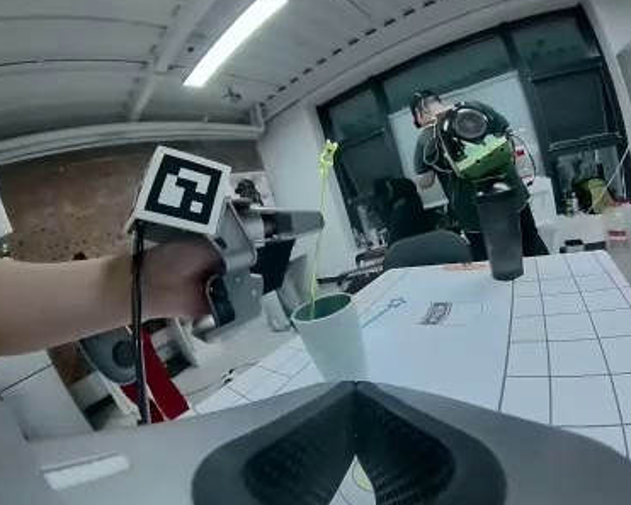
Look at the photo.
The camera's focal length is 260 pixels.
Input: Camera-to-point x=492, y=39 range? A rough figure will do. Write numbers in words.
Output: Six feet.
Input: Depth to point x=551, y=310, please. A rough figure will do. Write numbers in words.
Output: One foot.
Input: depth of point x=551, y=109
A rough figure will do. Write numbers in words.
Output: Six feet.
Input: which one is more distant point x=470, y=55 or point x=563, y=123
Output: Point x=470, y=55.
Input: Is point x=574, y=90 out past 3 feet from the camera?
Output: Yes.
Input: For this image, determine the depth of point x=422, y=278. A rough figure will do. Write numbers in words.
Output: Two feet.
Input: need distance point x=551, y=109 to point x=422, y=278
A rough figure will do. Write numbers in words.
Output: Ten feet.
